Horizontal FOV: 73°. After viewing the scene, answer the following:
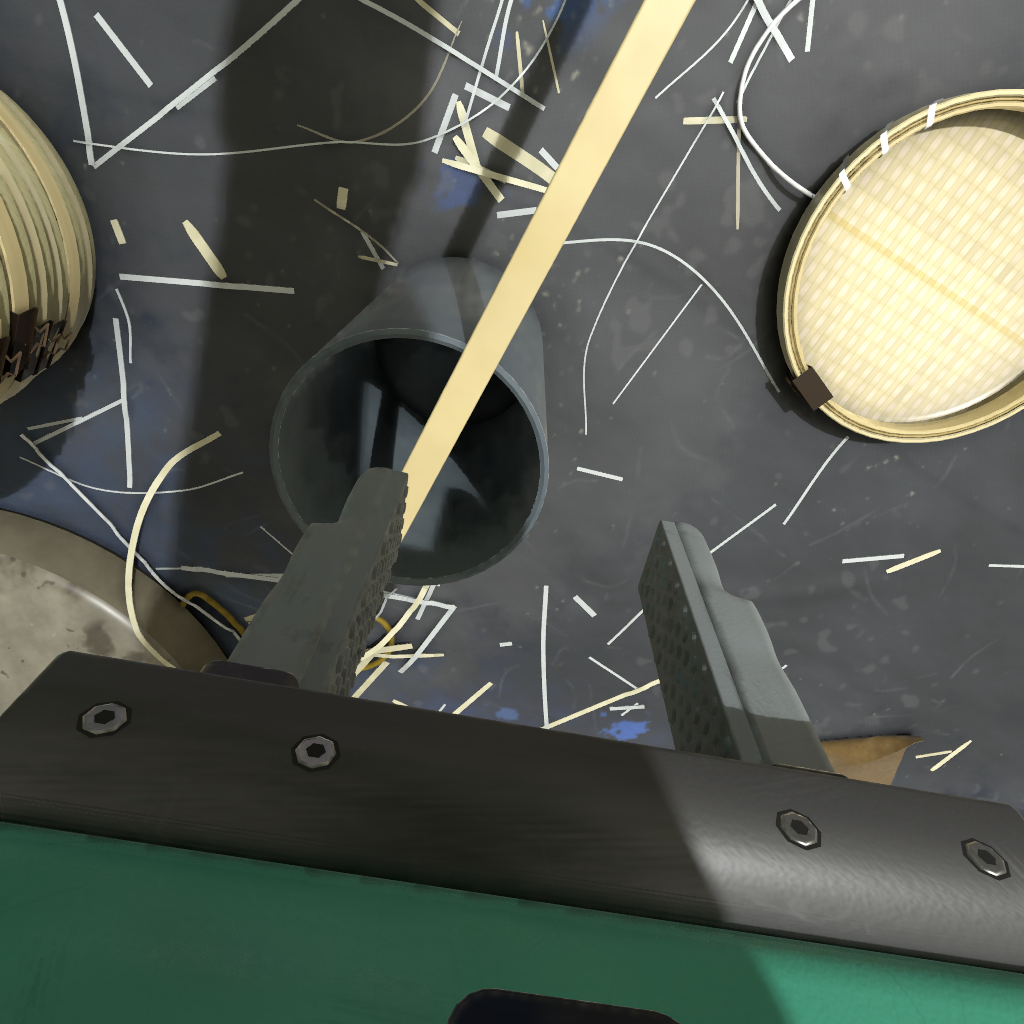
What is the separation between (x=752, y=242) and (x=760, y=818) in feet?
1.311

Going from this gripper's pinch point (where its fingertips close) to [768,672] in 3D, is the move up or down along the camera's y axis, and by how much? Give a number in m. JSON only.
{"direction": "down", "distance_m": 0.022}

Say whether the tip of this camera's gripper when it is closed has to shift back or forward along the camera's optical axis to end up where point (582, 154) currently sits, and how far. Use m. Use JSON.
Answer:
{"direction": "forward", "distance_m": 0.050}

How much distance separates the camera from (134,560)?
51.9 cm

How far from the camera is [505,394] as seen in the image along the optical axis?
0.447 metres

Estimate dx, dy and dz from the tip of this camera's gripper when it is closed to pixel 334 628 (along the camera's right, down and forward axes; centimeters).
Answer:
(-3.1, 1.3, -5.9)

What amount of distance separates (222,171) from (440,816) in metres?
0.429

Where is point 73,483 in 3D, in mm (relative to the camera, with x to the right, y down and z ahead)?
(-312, -20, 490)

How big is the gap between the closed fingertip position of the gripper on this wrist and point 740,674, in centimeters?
6.5

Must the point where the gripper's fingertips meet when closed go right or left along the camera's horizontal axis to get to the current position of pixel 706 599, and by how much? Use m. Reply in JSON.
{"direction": "right", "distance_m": 0.034}

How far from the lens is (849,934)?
63mm

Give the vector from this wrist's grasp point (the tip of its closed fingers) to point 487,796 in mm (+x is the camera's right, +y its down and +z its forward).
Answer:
(-6, 23, -97)

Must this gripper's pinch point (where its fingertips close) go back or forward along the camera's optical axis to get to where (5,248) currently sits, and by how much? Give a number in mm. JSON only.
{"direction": "forward", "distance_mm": 129}

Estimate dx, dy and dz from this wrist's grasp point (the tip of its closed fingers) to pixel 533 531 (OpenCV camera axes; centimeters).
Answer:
(1.2, 0.9, 33.4)

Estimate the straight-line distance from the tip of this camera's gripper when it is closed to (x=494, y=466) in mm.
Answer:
216

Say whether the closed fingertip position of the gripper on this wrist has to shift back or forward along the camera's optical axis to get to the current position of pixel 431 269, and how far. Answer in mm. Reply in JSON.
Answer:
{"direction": "forward", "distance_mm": 205}

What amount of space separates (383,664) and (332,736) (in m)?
0.504

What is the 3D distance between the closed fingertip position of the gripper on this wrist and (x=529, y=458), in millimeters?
169

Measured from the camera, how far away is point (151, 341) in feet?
1.447

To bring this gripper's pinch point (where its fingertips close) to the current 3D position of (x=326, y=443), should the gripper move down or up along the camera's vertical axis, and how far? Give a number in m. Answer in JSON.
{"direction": "up", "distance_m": 0.037}
